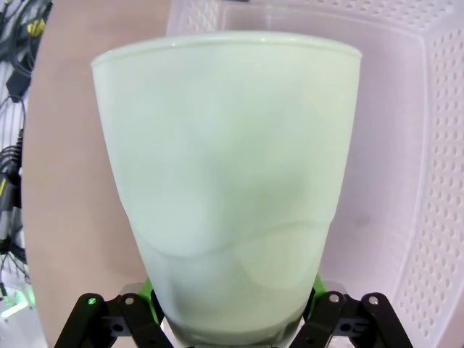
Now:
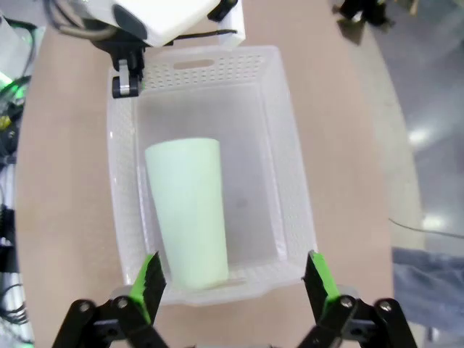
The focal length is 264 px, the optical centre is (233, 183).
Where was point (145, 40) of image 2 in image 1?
out of view
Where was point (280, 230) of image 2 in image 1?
[395, 269]
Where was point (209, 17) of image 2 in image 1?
out of view
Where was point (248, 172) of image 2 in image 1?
[386, 176]
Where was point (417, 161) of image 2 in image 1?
out of view
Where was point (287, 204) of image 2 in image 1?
[424, 246]
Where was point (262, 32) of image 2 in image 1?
out of view
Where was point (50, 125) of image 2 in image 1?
[79, 34]
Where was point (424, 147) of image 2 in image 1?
out of view
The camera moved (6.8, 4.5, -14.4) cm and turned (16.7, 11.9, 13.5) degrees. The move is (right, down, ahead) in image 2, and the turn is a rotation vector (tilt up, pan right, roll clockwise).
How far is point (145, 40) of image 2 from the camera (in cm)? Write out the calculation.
In image 1: out of view, so can't triangulate
Depth ≈ 14.3 cm
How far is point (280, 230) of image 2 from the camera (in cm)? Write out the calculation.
In image 1: (395, 269)
Lens distortion: too large to triangulate
Depth ≈ 35.3 cm
